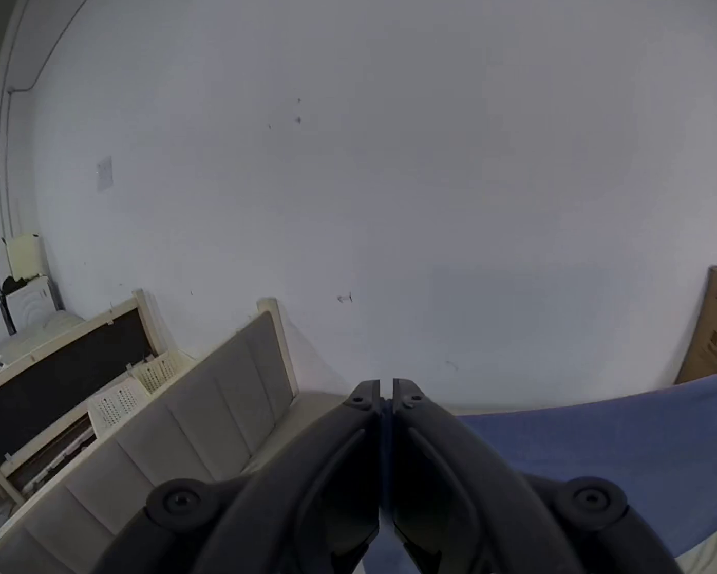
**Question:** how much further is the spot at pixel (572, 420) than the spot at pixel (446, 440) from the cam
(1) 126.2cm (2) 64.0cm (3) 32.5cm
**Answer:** 2

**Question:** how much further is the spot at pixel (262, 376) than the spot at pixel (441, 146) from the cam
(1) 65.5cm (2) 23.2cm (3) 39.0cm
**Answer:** 2

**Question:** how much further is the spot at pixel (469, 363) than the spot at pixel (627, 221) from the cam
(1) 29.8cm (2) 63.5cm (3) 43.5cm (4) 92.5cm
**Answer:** 1

